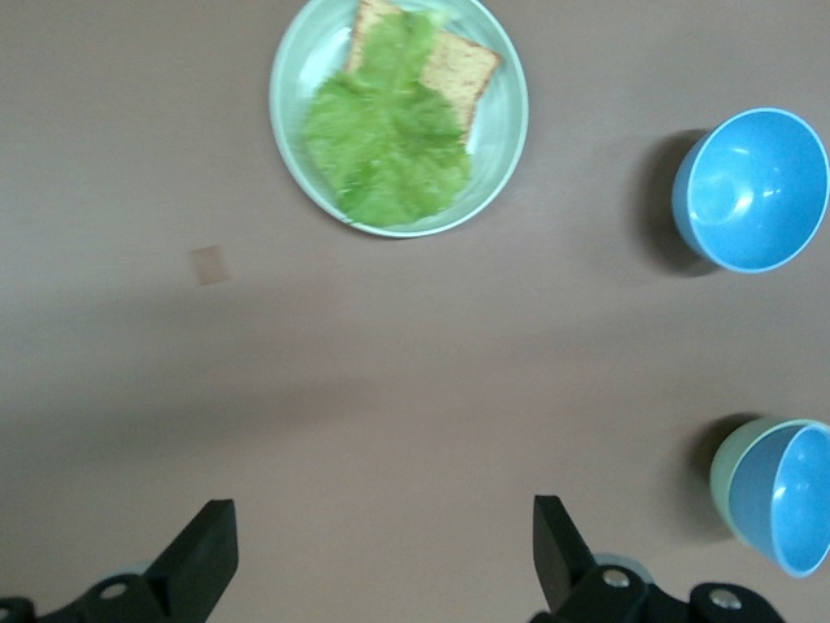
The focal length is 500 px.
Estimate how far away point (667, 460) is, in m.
0.506
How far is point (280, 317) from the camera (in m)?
0.426
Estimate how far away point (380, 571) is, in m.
0.477
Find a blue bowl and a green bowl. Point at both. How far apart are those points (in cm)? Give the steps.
Blue bowl: pixel (791, 502), depth ≈ 50.2 cm
Green bowl: pixel (313, 51), depth ≈ 38.6 cm
Offset across the image ≈ 60.2 cm
Depth offset = 50.2 - 38.6 = 11.6 cm
Distance = √(offset across the image² + depth offset²) = √(60.2² + 11.6²) = 61.3 cm
